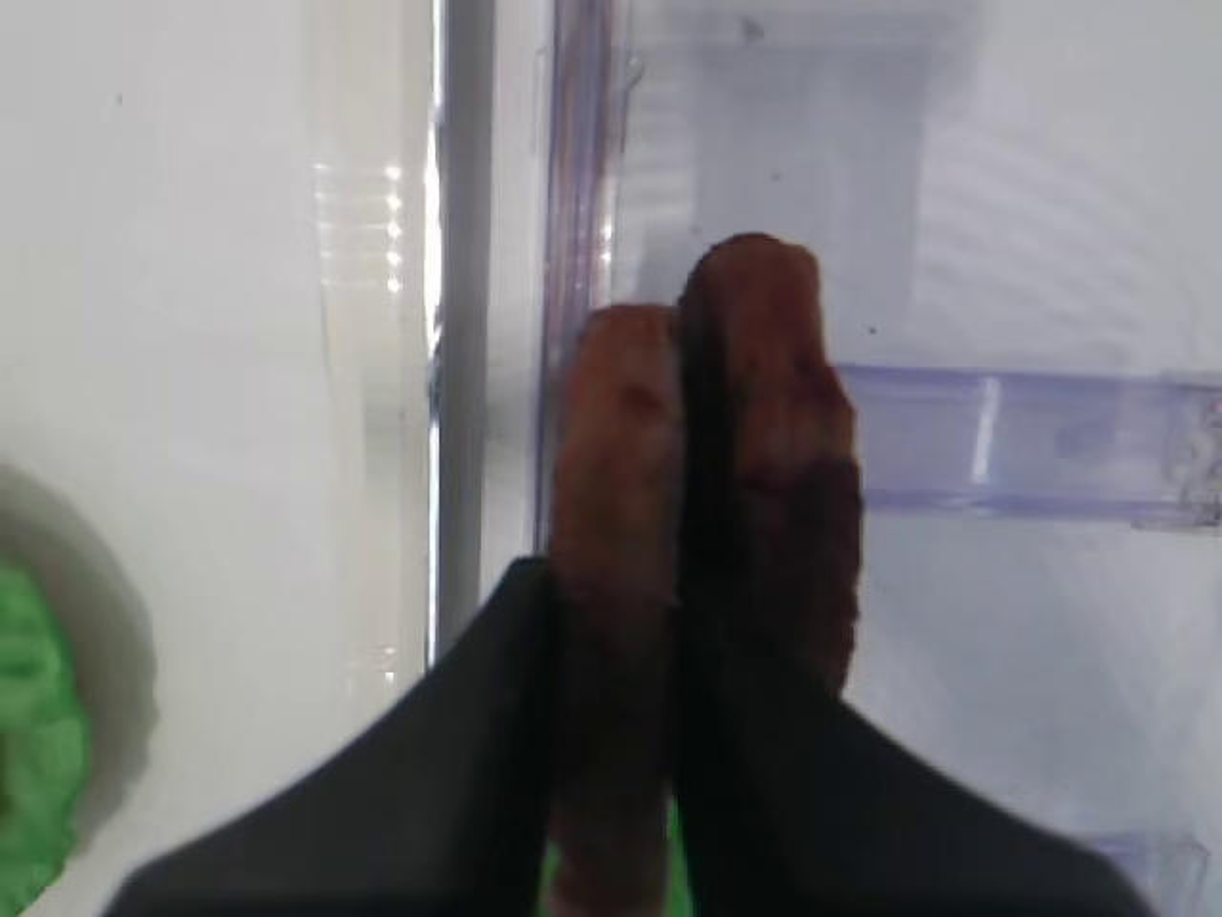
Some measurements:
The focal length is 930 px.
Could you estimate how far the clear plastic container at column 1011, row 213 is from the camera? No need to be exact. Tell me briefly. Roughly 20 cm from the viewpoint.
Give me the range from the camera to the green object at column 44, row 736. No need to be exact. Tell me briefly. About 19 cm.
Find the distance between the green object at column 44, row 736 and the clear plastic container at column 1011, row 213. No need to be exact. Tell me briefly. approx 23 cm
